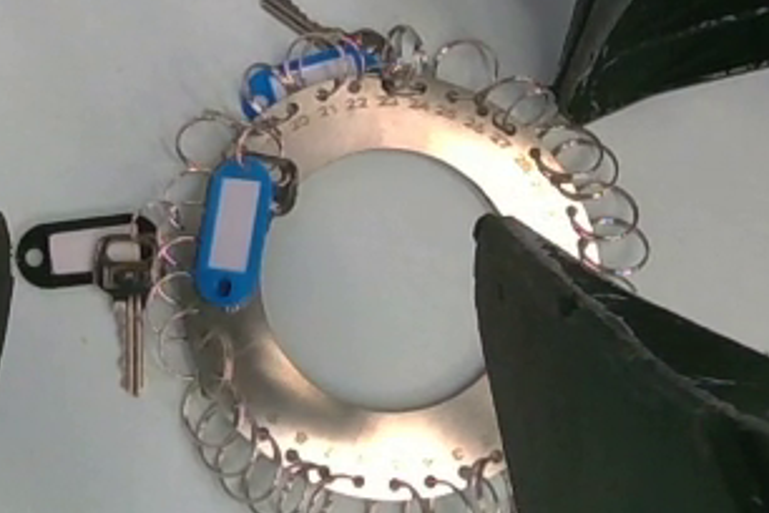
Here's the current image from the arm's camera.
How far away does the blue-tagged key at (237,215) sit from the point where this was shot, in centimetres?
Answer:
approx. 32.0 cm
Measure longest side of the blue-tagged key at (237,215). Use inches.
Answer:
approx. 1.9 in
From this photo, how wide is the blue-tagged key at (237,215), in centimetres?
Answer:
approx. 2.1 cm
